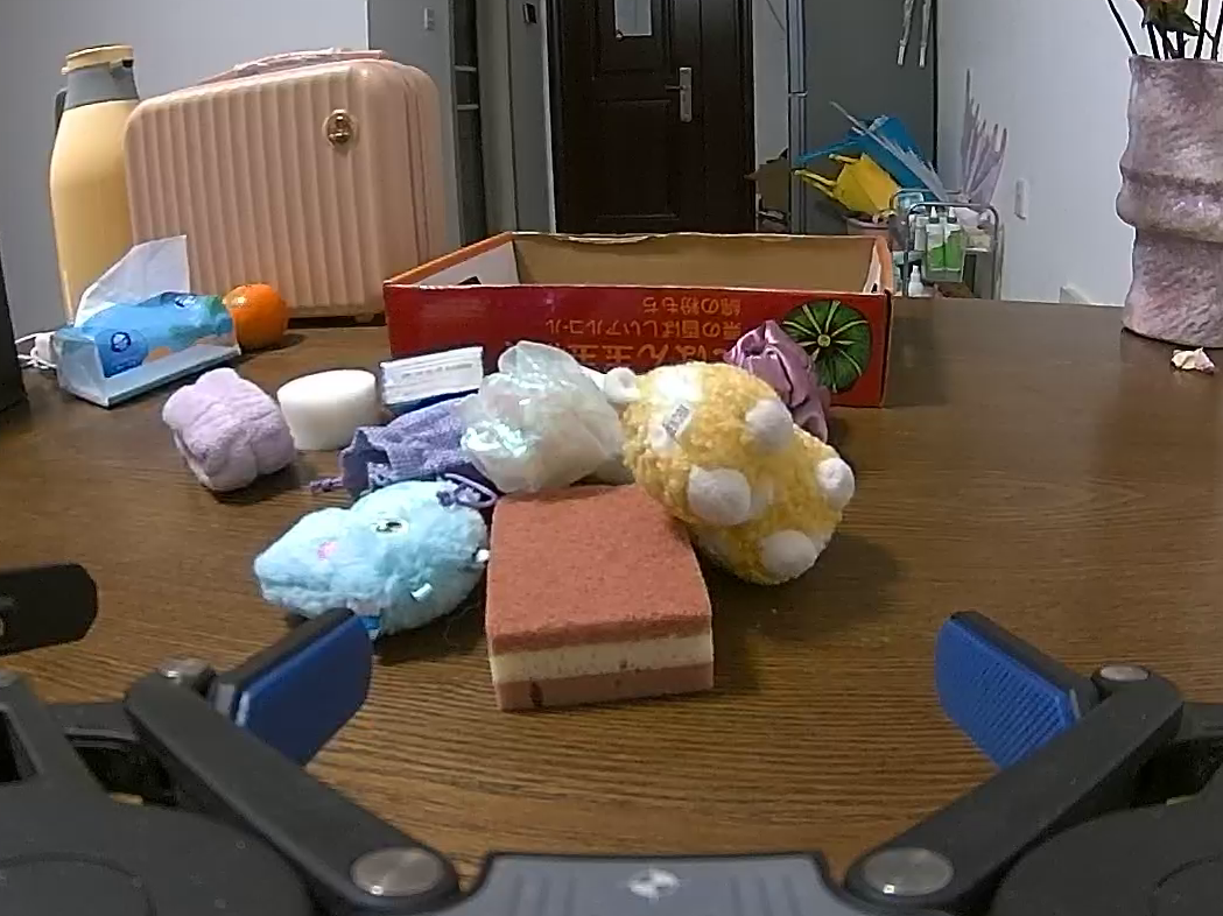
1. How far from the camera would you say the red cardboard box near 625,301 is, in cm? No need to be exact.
About 52cm.
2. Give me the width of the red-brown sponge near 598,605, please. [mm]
About 68mm.
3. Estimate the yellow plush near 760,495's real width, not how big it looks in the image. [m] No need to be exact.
About 0.05m.
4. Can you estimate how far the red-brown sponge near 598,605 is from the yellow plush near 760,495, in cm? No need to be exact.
About 7cm.
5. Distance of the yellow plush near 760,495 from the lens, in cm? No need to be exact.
About 29cm.
